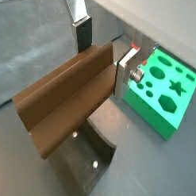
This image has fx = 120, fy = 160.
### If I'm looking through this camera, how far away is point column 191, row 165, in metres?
approximately 0.320 metres

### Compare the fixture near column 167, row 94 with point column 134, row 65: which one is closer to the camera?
point column 134, row 65

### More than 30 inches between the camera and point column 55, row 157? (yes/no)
no

